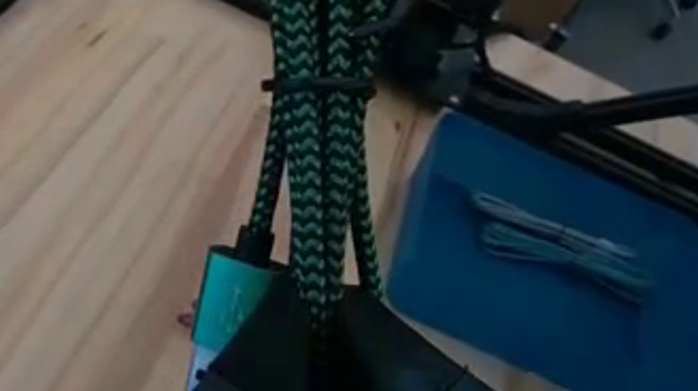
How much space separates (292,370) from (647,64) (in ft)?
9.420

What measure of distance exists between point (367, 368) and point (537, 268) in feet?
1.964

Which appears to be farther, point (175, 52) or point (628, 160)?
point (628, 160)

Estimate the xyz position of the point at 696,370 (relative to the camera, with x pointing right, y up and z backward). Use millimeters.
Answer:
(266, -136, -566)

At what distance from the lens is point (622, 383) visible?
59.8 centimetres

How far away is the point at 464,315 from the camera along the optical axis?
0.564 metres

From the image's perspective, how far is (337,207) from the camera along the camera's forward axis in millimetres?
101

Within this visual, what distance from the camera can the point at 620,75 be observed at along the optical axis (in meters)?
2.576

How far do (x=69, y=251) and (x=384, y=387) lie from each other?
1.517 feet

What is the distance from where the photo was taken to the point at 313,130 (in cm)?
9.9

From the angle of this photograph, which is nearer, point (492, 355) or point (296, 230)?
point (296, 230)

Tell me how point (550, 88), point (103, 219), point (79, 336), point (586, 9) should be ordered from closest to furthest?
1. point (79, 336)
2. point (103, 219)
3. point (550, 88)
4. point (586, 9)

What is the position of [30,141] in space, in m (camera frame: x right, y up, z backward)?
(-0.258, 0.044, -0.531)

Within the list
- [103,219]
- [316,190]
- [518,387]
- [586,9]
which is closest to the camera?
[316,190]

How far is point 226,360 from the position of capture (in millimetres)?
76

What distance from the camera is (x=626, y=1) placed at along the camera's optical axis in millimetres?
2955

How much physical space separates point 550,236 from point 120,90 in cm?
41.8

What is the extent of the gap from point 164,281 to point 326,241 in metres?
0.425

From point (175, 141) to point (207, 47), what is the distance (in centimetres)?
13.4

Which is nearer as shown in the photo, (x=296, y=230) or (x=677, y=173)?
(x=296, y=230)

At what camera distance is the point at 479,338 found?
1.849ft

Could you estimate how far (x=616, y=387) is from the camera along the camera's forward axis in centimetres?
59.1

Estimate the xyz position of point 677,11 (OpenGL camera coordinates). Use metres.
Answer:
(1.317, 0.745, -2.983)
